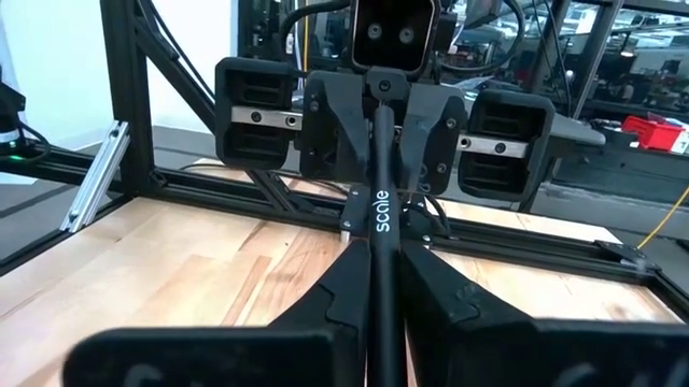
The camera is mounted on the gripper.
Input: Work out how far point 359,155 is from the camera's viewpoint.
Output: 5.8 inches
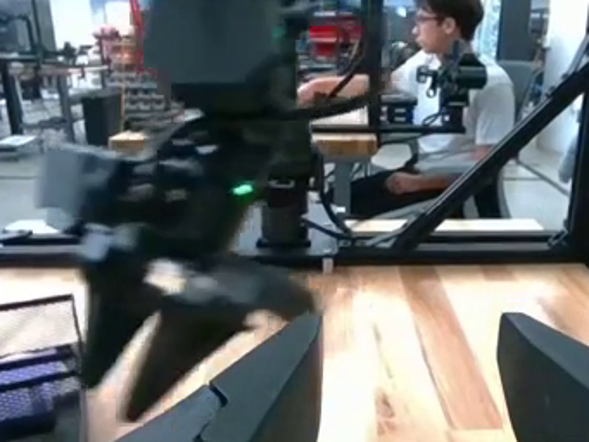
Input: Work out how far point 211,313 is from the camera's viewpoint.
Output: 12.5 inches
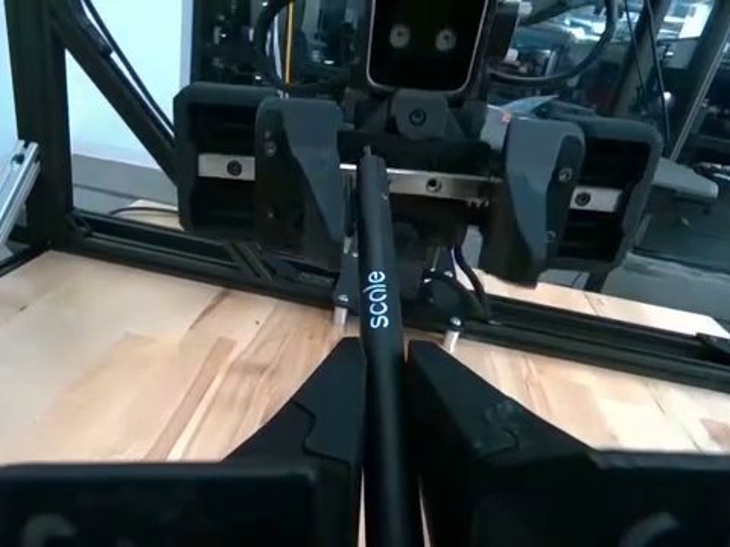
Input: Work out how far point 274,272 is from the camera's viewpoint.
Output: 19.1 inches
